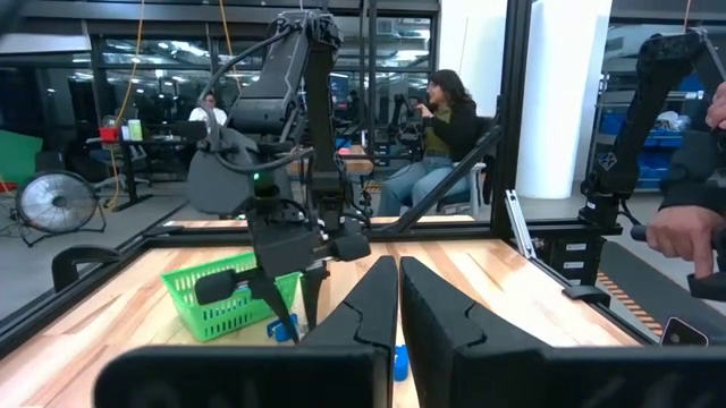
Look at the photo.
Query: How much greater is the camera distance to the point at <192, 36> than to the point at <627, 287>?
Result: The depth of the point at <192, 36> minus the depth of the point at <627, 287> comes out to 2.25 metres.
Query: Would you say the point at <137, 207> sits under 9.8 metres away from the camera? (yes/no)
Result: yes
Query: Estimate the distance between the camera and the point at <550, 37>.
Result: The point at <550, 37> sits 3.93 metres from the camera.
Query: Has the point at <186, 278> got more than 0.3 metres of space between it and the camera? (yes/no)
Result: yes
